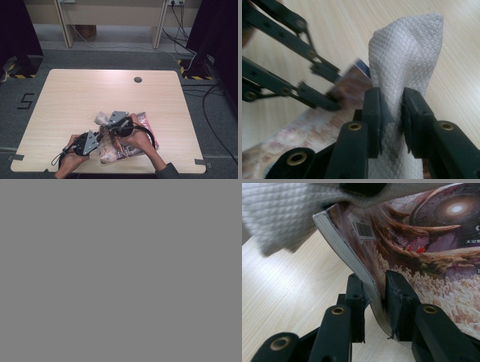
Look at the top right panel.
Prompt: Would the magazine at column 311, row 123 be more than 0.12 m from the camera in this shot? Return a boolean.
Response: true

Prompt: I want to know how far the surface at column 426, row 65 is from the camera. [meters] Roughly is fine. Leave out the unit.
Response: 0.11

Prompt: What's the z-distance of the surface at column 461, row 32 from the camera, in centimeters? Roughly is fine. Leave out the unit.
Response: 32

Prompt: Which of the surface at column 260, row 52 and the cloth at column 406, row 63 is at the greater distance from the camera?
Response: surface at column 260, row 52

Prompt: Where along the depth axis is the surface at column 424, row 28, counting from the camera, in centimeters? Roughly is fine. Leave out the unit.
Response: 9

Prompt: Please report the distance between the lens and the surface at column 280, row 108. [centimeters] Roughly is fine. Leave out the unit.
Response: 20

